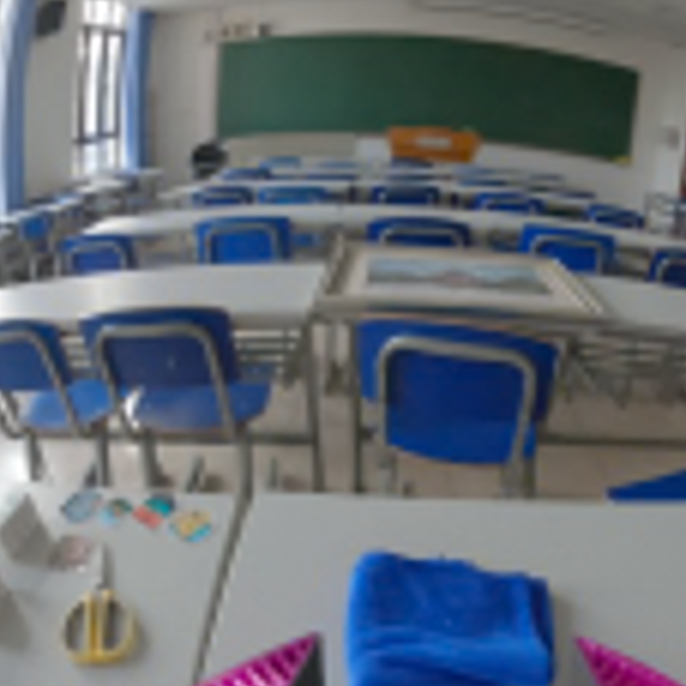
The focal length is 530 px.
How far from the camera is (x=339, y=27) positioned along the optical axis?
5893 mm

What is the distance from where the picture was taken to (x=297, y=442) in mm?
1588

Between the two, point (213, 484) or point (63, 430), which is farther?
point (213, 484)

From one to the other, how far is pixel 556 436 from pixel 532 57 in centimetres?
610.5

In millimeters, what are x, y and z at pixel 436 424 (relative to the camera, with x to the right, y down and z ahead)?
(210, 182, 1174)

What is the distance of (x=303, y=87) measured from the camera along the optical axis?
6.178 m

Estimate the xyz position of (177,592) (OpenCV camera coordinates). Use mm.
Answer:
(-170, 227, 449)

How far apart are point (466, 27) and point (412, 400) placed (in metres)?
6.474

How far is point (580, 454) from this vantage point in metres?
1.933

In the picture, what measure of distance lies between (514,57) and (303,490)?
627.7cm

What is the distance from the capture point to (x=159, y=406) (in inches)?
55.13

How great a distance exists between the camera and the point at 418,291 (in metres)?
1.184

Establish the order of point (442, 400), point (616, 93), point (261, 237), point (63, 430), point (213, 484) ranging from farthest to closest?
point (616, 93)
point (261, 237)
point (213, 484)
point (63, 430)
point (442, 400)

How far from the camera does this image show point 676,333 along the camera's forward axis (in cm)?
105.6

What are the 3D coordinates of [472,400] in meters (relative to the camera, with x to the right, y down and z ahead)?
(0.252, 0.109, 1.008)

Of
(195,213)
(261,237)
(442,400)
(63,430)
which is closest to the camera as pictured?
(442,400)

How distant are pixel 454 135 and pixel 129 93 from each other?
4.243 m

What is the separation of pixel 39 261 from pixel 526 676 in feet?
14.714

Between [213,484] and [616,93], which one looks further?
[616,93]

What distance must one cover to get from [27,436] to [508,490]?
1385 mm

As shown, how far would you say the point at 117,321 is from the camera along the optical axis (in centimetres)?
109.4

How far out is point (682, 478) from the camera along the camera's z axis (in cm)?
105.9

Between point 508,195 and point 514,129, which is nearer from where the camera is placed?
point 508,195
